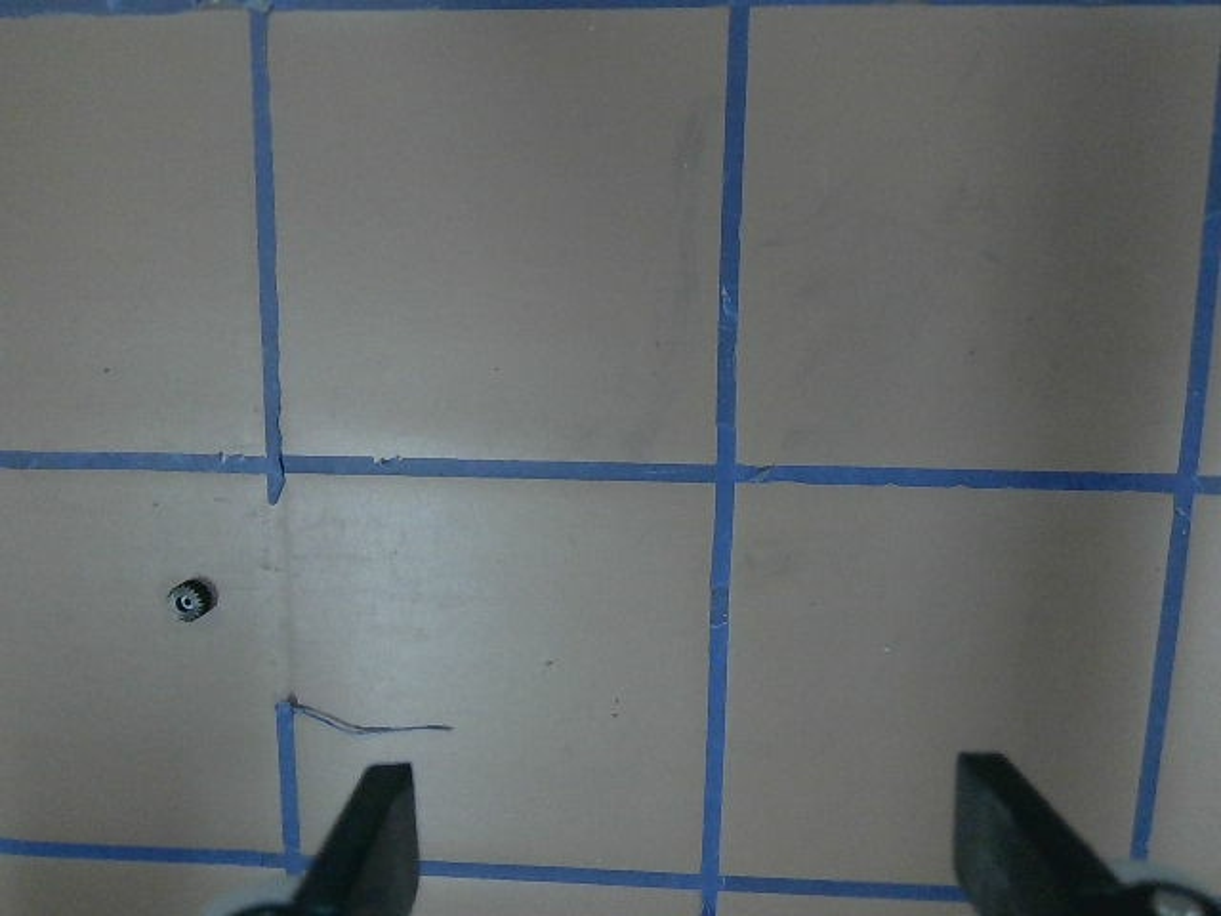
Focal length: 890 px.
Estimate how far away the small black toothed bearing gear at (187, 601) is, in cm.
47.1
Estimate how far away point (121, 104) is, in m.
0.461
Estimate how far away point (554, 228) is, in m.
0.459
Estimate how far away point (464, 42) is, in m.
0.447
